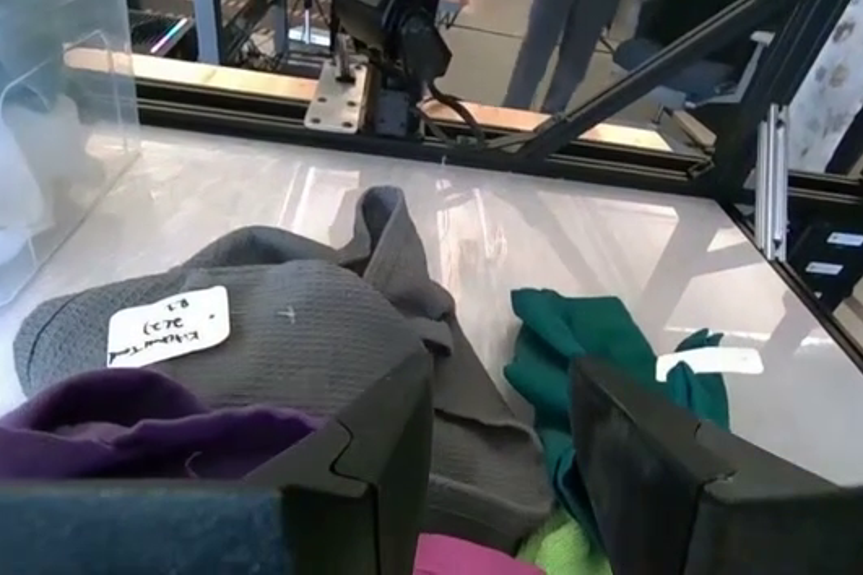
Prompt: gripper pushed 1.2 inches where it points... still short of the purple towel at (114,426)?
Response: yep

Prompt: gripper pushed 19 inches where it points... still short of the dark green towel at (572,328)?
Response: nope

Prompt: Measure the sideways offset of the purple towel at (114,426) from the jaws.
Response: 5.0 inches to the left

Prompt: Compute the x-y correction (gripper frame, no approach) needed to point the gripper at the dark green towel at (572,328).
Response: 2.4 inches to the right / 3.3 inches down

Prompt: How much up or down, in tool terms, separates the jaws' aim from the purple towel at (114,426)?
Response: 1.9 inches down

